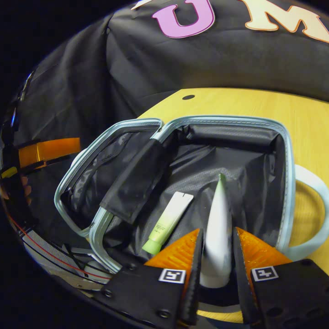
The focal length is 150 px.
Q: For this image, determine the depth of the tube @ (165, 222). [cm] Just the number.
A: 21.8
Q: Depth-wise, which is further back, the spot at (254, 221) or the spot at (196, 111)?
A: spot at (196, 111)
Q: Estimate depth: the spot at (198, 204). [cm] Just the number.
A: 22.6
Q: depth from camera for the pale blue-grey suitcase @ (286, 150)
[cm] Just the number.
A: 14.8
Q: Where along the depth axis is the spot at (157, 186), counting from the camera? [cm] Just the number.
A: 28.1
Q: Find the distance between the spot at (217, 158) and the camera. [cm] Just the number.
A: 27.2
Q: What is the depth value of the spot at (135, 194)? [cm] Just the number.
A: 23.8
